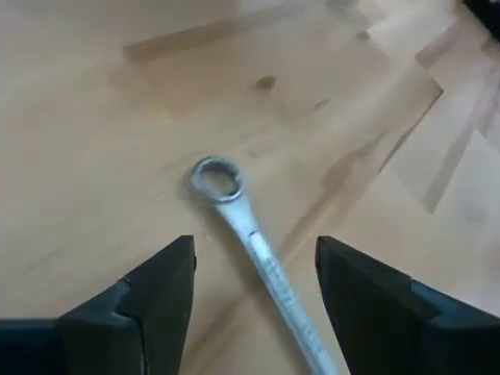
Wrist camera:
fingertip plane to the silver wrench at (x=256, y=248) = 0.027 m
